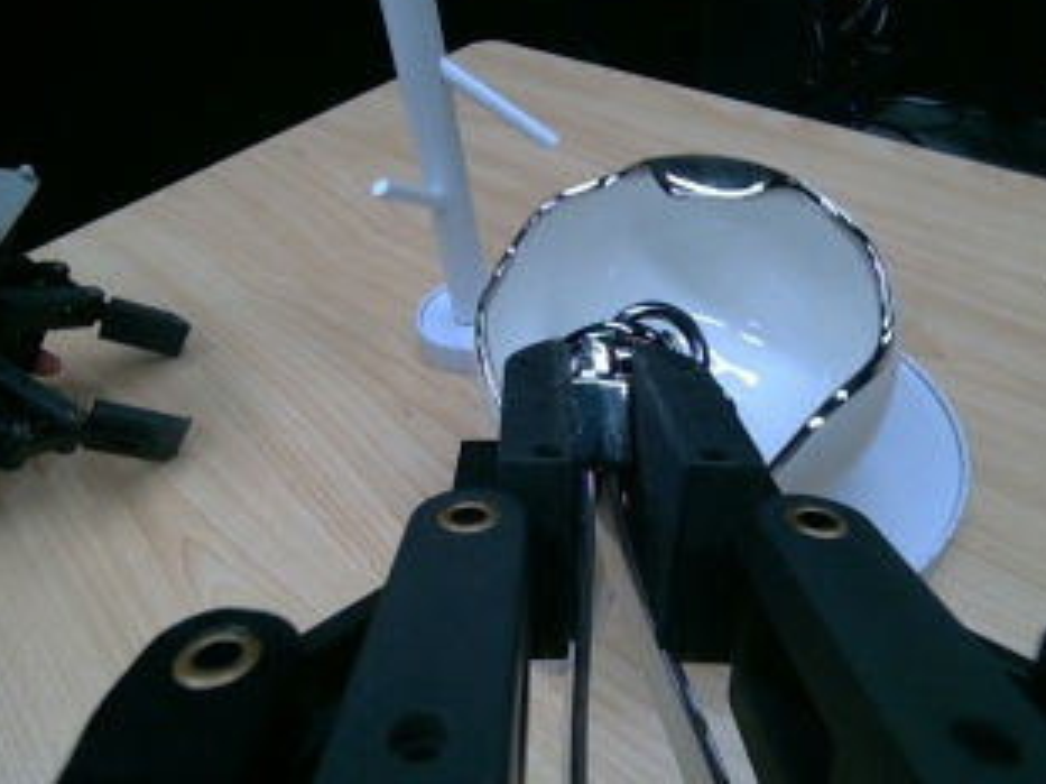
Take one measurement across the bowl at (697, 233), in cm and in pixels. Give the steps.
True size ≈ 13.3 cm
Edges: (506, 252), (898, 362)
Apparent size = √((898 - 506)² + (362 - 252)²) = 407 px
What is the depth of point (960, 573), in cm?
25.2
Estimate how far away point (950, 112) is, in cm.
166.6
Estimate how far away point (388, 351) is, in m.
0.373
